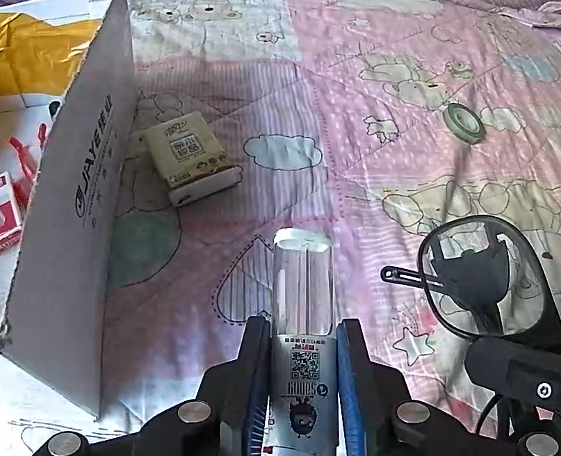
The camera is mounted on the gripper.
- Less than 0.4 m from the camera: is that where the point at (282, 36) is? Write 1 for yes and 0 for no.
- 0
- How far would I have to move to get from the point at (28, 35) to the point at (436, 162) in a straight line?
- Roughly 0.399 m
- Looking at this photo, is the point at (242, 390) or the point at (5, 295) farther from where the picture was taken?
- The point at (5, 295)
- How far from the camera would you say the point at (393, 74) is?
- Roughly 0.457 m
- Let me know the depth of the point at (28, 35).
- Roughly 0.316 m
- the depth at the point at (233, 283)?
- Roughly 0.286 m
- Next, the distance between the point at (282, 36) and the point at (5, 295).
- Roughly 0.410 m
